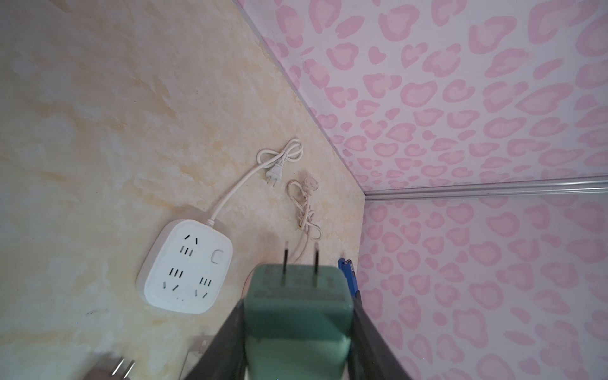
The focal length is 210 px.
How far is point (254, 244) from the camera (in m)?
0.388
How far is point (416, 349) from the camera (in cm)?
61.7
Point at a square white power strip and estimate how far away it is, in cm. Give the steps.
Position in the image: (184, 268)
Edge pixels: (148, 253), (223, 282)
Span in pixels = √((223 − 148)² + (282 − 253)²) = 80 px
True span ≈ 10.0 cm
Distance = focal length × true span / span in pixels = 210 × 10.0 / 80 = 26.2 cm
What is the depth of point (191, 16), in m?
0.317
